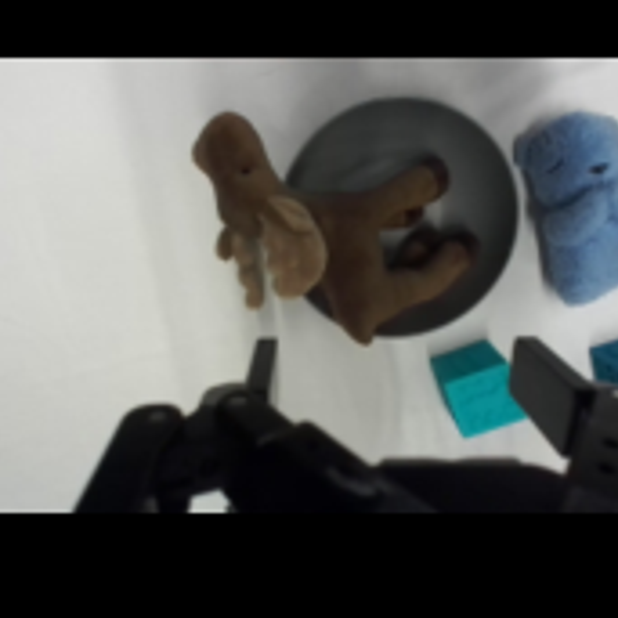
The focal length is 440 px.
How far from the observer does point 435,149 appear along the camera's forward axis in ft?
1.075

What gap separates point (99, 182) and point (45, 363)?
0.182 m

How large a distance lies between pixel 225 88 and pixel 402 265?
201mm

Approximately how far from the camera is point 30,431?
0.446 meters

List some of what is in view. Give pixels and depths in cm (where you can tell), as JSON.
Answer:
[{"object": "deer", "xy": [319, 233]}, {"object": "grey bowl", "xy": [489, 189], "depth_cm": 31.6}]

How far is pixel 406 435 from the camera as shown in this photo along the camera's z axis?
0.427 metres

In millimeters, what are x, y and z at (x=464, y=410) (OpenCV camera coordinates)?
(130, 85, 366)

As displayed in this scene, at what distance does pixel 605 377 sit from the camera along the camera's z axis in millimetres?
381

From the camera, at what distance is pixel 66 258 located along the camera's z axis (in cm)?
39.2

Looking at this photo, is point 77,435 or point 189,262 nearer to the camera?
point 189,262

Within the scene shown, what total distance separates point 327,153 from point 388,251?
3.90 inches

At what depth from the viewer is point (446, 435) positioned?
0.425 metres

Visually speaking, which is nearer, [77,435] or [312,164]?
[312,164]

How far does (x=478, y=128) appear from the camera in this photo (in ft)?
0.942

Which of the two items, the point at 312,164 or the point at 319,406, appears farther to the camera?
the point at 319,406

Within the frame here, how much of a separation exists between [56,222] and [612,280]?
0.458 metres

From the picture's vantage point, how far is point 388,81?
33.5 centimetres

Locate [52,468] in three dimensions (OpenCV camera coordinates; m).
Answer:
(-0.259, 0.161, 0.456)
